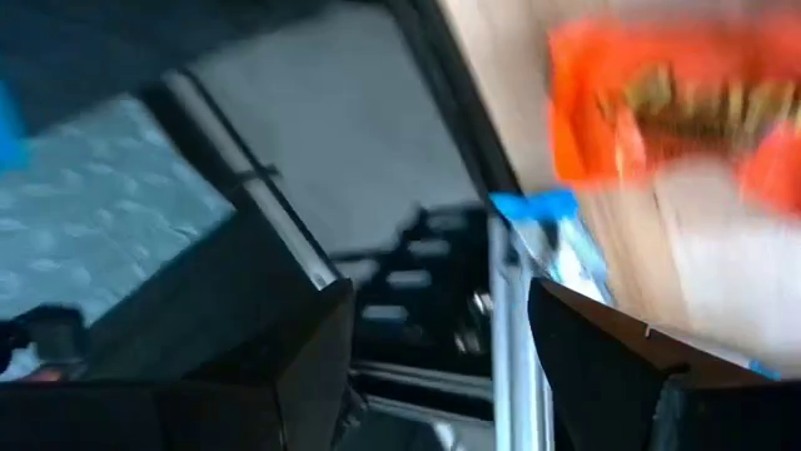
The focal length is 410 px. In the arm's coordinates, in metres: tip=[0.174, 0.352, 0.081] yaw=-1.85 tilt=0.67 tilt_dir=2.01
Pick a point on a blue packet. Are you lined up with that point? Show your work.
Blue packet: pixel (552, 239)
Spot straight below the gripper: (545, 146)
Error right in the image ≈ 0.015 m
Error up in the image ≈ -0.042 m
Image right, in the arm's axes = (cos(yaw), sin(yaw)) = (cos(-1.85), sin(-1.85)) = (-0.276, -0.961)
Image up, in the arm's axes = (-sin(yaw), cos(yaw)) = (0.961, -0.276)
Move = error right × image right + error up × image up = 0.015 × (-0.276, -0.961) + (-0.042) × (0.961, -0.276) = (-0.045, -0.003) m
Target = tip + move = (0.174, 0.352) + (-0.045, -0.003) = (0.129, 0.349) m
Length of the move = √((-0.045)² + (-0.003)²) = 0.045 m
Lined up (within 0.02 m)? 0.045 ≥ 0.02, so no
